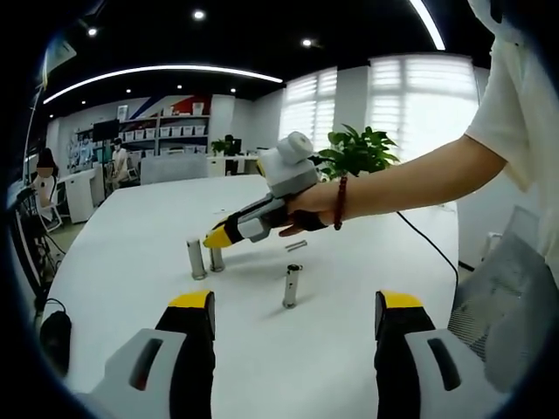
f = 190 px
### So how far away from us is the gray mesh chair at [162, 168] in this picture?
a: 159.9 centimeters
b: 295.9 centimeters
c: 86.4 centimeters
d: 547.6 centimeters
c: 86.4 centimeters

